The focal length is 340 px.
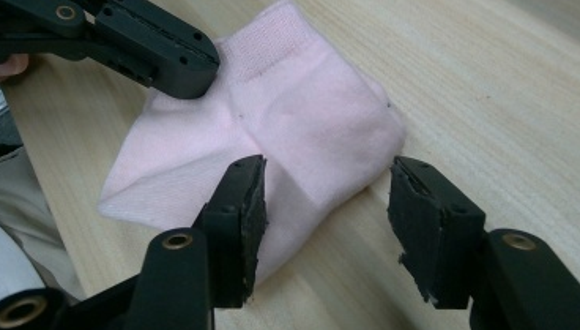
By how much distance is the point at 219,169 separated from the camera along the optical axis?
0.329ft

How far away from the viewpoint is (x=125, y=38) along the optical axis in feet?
0.36

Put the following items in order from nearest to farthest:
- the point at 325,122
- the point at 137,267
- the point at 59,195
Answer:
the point at 325,122 < the point at 137,267 < the point at 59,195

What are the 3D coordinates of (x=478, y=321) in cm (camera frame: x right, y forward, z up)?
(3.5, 6.3, -2.9)

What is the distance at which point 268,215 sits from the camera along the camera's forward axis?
96 millimetres

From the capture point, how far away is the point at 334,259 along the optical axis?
0.377 feet

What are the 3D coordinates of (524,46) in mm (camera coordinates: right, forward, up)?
(89, 127, 45)

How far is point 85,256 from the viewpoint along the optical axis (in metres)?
0.14

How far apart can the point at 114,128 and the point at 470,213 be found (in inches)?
5.94

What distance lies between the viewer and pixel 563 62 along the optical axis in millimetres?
121

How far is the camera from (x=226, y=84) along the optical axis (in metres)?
0.13

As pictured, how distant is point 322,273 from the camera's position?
0.375 ft

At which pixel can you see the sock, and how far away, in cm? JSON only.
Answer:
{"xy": [304, 122], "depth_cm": 9.7}

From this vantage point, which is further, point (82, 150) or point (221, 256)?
point (82, 150)

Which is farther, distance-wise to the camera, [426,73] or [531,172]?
[426,73]

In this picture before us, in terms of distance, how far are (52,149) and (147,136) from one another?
79 mm

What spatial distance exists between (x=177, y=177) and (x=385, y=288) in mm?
73
